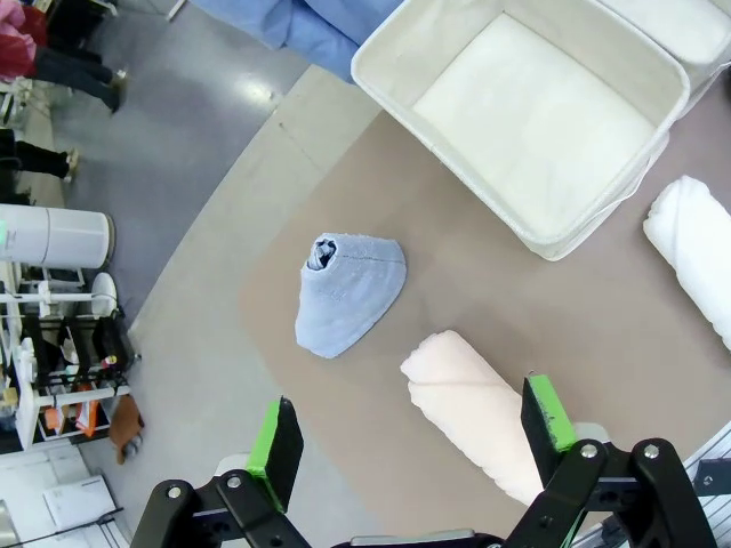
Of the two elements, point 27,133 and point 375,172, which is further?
point 27,133

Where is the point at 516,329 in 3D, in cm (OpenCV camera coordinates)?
(17.6, 5.8, 45.2)

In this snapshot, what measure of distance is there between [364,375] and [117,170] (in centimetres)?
283.7

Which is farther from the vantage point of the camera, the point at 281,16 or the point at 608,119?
the point at 281,16

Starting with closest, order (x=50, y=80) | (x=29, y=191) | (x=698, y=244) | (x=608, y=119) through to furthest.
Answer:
(x=698, y=244) < (x=608, y=119) < (x=50, y=80) < (x=29, y=191)

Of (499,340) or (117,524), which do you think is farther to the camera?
(117,524)

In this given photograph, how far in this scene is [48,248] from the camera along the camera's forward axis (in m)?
2.059

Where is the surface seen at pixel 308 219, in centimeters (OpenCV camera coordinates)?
(-8.0, -8.6, 59.0)

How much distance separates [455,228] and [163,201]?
2190 mm

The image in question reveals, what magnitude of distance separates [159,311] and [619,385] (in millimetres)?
2309

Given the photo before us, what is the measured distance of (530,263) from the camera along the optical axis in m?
0.446

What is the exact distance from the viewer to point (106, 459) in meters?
2.614

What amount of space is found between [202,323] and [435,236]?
5.736 ft

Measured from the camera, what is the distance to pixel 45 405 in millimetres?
1855

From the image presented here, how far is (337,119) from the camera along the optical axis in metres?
1.629

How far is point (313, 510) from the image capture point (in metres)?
1.546

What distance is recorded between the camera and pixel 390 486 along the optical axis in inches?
20.57

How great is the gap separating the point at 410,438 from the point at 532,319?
22.0 centimetres

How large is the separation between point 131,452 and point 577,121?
3054 millimetres

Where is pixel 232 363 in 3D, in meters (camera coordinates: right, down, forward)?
(-0.622, 0.399, 1.863)

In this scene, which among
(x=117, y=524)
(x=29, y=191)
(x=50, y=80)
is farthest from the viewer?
(x=29, y=191)

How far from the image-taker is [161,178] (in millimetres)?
2239

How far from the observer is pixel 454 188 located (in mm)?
490
